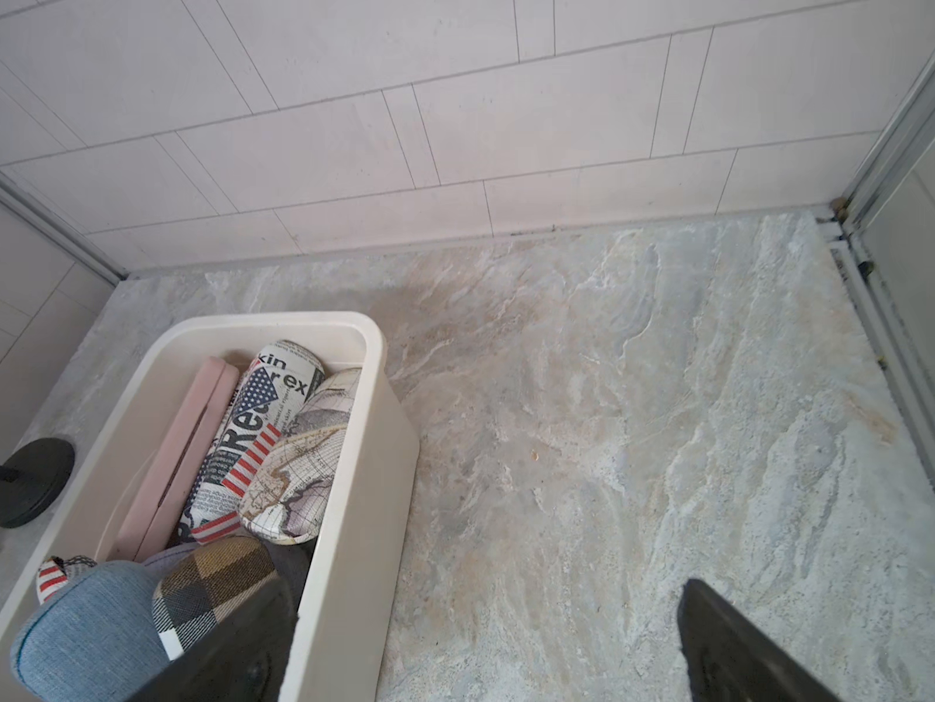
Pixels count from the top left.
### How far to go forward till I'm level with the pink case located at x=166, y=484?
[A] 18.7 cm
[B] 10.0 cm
[A] 18.7 cm

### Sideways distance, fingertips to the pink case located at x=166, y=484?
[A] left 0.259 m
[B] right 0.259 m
[A] left 0.259 m

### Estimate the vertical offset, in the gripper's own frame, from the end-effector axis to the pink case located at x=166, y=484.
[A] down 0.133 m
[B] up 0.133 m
[A] down 0.133 m

